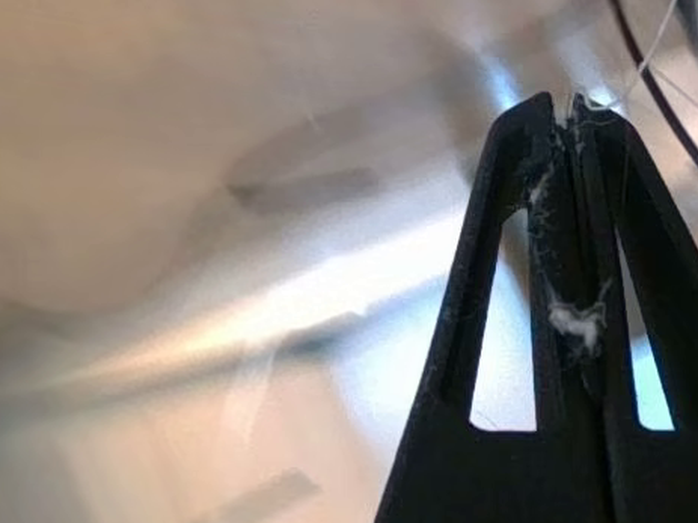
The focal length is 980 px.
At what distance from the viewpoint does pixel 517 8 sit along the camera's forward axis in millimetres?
722

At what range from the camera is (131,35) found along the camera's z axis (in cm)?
55.5

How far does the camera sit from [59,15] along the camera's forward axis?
1.660 ft

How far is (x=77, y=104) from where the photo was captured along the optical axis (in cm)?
62.4

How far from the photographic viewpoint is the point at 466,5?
68.4 cm

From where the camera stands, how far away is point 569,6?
75.7 cm

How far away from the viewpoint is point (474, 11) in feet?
2.30

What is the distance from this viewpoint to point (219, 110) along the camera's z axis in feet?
2.37

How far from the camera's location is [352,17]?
2.099 feet
